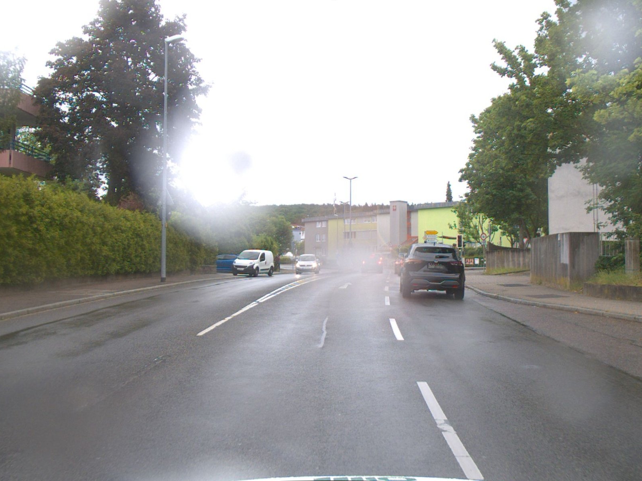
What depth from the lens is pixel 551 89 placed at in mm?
22745

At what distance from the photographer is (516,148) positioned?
25398mm

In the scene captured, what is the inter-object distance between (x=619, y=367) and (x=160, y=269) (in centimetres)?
2746

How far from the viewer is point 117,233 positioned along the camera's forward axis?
2726 centimetres

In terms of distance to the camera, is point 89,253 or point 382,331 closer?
point 382,331

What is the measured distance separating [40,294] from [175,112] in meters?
16.5

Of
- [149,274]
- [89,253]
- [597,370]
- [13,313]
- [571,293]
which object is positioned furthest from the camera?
[149,274]

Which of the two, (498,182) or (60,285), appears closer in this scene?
(60,285)

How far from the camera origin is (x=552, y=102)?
868 inches

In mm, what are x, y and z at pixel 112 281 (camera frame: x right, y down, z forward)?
(-8526, 1630, 26724)

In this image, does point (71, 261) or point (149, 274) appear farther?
point (149, 274)

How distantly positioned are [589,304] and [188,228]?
91.9ft

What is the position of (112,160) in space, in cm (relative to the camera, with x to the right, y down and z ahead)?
(-1002, -366, 3131)

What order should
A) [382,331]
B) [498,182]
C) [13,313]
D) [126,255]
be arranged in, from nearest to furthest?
[382,331] < [13,313] < [126,255] < [498,182]

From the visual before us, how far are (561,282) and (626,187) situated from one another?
367 cm

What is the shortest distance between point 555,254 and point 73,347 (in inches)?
701

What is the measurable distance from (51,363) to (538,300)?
1247 centimetres

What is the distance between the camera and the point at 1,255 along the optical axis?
1856 cm

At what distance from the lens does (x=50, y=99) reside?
3163 centimetres

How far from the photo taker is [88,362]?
8.52 meters

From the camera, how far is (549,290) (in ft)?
66.7

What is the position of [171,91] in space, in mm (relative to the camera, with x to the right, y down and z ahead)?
(-7501, -7145, 32665)

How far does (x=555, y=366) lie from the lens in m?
8.07
